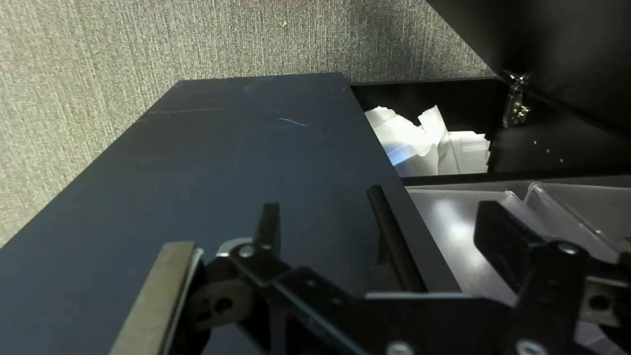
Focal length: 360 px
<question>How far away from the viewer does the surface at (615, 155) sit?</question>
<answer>Approx. 47.6cm</answer>
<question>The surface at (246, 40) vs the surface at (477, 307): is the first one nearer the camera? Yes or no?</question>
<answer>No</answer>
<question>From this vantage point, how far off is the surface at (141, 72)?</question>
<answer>Approx. 80.1cm</answer>
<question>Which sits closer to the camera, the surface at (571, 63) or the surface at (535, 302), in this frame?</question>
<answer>The surface at (535, 302)</answer>
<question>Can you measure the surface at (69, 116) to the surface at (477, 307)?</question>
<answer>Approx. 98.1cm</answer>
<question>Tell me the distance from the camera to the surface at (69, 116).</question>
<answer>Approx. 83.9cm</answer>
